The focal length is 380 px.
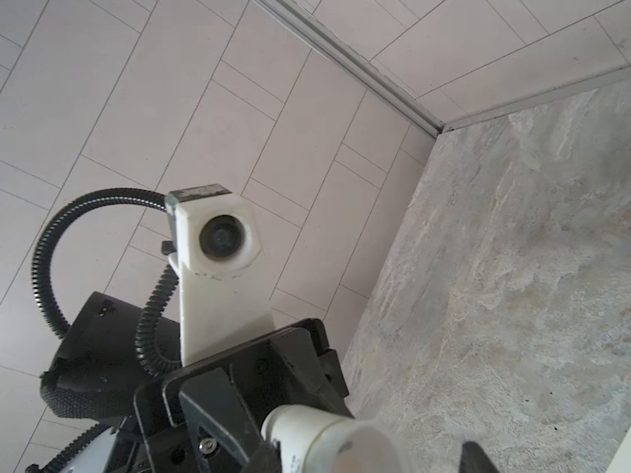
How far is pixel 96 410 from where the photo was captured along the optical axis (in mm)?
261

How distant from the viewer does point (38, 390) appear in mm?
687

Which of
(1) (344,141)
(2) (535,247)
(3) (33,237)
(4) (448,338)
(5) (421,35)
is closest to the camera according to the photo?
(2) (535,247)

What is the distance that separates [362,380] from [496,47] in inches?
21.57

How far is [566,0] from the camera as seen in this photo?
0.431 meters

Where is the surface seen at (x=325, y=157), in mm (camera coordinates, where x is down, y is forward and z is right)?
(-148, 788, 26)

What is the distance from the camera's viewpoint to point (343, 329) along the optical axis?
2.679ft

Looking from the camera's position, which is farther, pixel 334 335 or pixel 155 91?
pixel 334 335

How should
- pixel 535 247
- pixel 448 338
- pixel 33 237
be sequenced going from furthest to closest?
pixel 33 237, pixel 448 338, pixel 535 247

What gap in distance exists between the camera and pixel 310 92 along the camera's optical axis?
77.1 cm

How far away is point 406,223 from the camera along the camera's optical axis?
0.756 m

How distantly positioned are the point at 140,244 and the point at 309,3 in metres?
0.503

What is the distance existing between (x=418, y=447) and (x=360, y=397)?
0.169m

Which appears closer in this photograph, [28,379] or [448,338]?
[448,338]

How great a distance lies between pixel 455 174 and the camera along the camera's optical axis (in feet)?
2.192

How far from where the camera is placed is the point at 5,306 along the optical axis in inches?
26.28

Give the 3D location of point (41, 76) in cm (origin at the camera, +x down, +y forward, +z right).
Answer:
(-23.4, 66.4, -42.1)

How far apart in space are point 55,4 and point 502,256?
76.8 cm

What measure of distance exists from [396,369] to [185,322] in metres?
0.466

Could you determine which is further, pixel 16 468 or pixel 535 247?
pixel 16 468

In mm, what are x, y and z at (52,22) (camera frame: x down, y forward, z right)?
(-312, 664, -403)

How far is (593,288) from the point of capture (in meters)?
0.358

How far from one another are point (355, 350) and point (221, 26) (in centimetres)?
60.7
